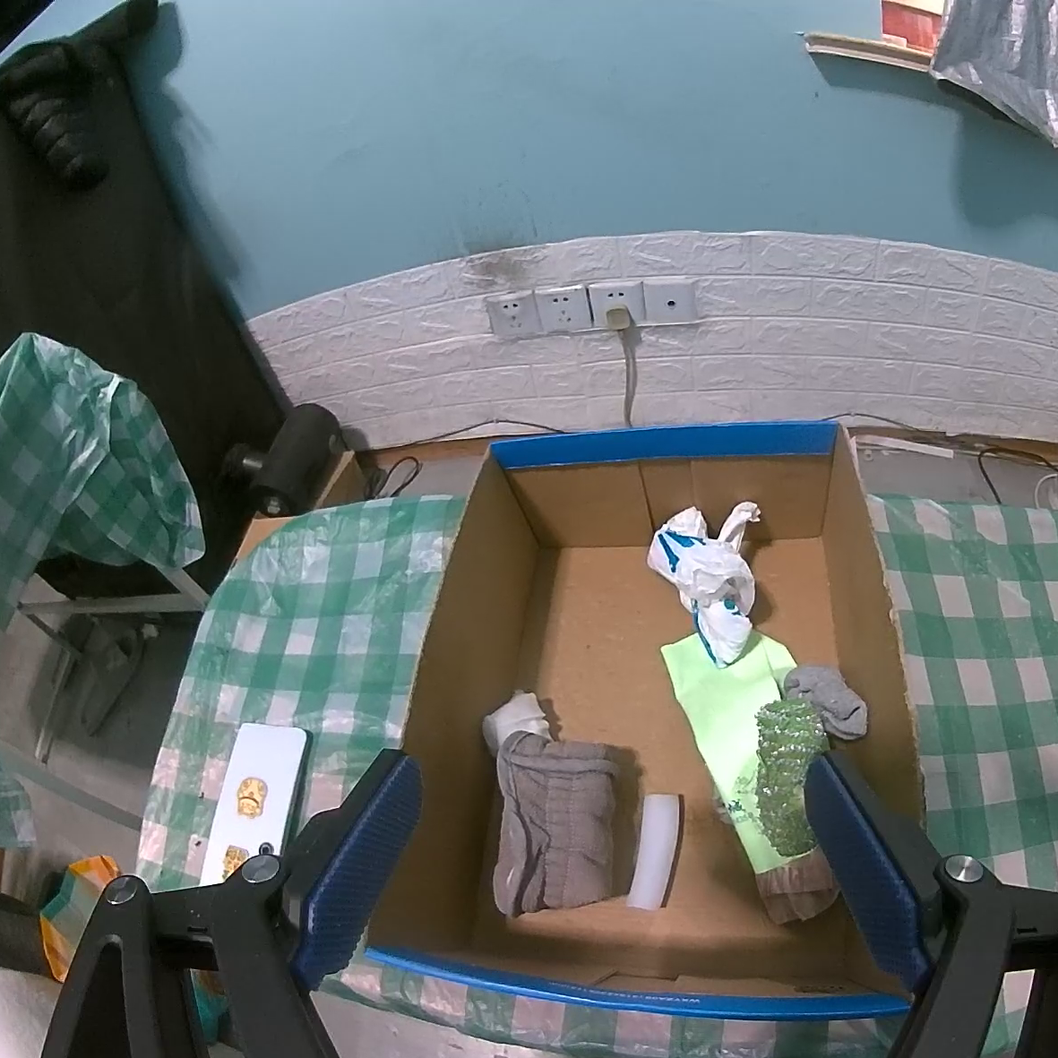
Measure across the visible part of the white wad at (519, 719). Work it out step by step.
Real span ≈ 4.0 cm
Edge pixels: (482, 730), (544, 713)
Span in the image = √((544 − 482)² + (730 − 713)²) = 64 px
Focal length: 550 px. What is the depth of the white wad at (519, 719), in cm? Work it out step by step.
Distance = focal length × real span ÷ span in the image = 550 × 4.0 ÷ 64 = 34.4 cm
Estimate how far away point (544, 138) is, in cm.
54.5
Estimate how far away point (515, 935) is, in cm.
27.6
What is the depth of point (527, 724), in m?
0.324
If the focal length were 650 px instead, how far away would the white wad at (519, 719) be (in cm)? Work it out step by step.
Distance = focal length × real span ÷ span in the image = 650 × 4.0 ÷ 64 = 40.6 cm
